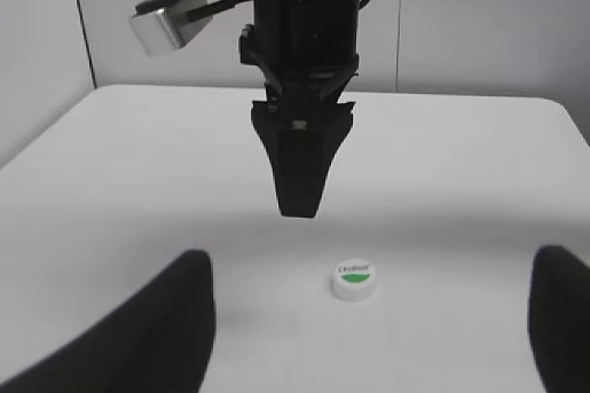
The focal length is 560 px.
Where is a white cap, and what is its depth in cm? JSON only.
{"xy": [353, 278], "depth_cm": 40.7}
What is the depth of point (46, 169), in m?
0.551
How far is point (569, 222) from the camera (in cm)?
48.3
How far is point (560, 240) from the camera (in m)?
0.464
